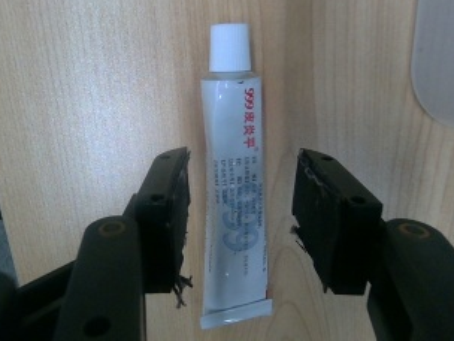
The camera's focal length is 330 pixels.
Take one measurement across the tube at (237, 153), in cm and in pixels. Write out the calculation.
Real span: about 12.4 cm
Opposite edges: (236, 321), (238, 24)
Apparent span = sqrt((238 - 236)^2 + (321 - 24)^2) = 297 px
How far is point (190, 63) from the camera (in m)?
0.129
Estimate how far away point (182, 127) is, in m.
0.135
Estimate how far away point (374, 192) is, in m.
0.145
